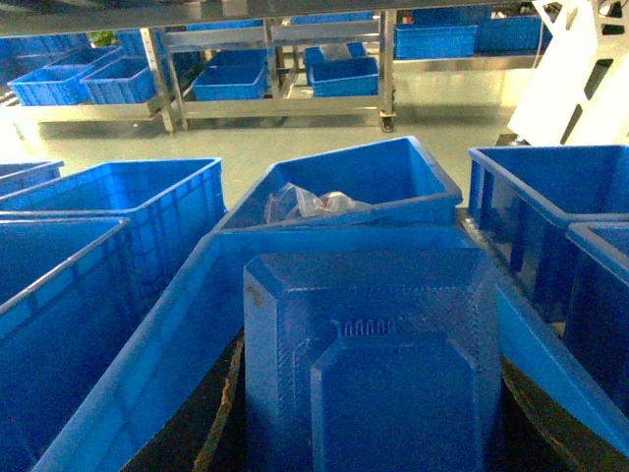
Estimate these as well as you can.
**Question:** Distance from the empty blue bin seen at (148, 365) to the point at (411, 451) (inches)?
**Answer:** 11.8

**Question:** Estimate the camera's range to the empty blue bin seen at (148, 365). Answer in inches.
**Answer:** 12.4

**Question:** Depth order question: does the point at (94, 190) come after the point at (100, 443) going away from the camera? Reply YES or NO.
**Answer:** YES

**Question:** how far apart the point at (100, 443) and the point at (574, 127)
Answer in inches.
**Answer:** 65.4

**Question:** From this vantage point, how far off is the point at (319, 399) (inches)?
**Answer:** 2.5

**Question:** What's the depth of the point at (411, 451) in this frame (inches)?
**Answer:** 2.5

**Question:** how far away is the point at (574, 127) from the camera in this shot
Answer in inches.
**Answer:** 55.7

